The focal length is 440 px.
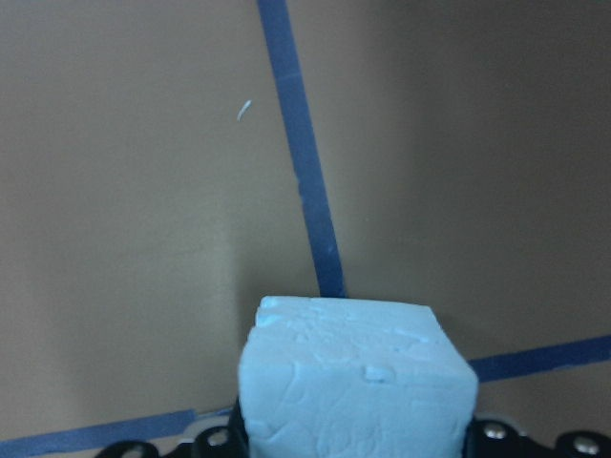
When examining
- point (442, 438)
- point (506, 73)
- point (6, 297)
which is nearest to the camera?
point (442, 438)

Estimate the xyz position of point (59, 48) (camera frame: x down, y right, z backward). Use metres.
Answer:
(-0.067, -0.090, -0.161)

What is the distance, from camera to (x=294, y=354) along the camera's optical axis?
0.115 m

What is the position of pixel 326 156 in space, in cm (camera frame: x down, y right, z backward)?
(-2.7, 0.7, -16.1)

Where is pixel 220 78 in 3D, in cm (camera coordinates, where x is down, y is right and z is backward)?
(-5.5, -3.2, -15.9)

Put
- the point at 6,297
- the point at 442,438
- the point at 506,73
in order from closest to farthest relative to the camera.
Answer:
the point at 442,438, the point at 506,73, the point at 6,297

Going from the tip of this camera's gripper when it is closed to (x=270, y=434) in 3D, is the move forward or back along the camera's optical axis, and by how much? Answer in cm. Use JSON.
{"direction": "back", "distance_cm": 4.9}

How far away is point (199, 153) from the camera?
0.536ft

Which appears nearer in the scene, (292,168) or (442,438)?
(442,438)

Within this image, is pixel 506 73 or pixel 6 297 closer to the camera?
pixel 506 73

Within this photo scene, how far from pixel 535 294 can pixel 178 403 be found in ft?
0.474

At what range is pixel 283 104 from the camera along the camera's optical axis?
160mm

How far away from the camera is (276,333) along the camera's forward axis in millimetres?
126

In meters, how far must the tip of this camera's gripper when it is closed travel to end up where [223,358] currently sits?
0.048

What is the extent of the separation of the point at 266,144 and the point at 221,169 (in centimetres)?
1.9

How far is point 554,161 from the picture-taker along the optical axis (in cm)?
15.8

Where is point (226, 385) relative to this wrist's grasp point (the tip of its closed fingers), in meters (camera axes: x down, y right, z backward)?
(0.004, -0.045, -0.015)

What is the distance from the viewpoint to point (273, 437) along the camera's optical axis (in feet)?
0.365

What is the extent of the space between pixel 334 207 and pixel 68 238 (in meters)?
0.103

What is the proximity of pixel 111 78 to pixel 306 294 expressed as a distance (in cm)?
10.7

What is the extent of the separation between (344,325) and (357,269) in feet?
0.122

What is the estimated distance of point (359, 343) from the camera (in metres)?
0.123

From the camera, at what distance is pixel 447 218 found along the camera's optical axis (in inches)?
6.39

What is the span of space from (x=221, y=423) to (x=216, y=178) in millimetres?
86

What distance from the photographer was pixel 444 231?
0.163 metres

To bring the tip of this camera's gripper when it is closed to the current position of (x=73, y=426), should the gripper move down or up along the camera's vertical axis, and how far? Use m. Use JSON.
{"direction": "down", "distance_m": 0.023}

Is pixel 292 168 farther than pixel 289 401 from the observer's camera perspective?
Yes
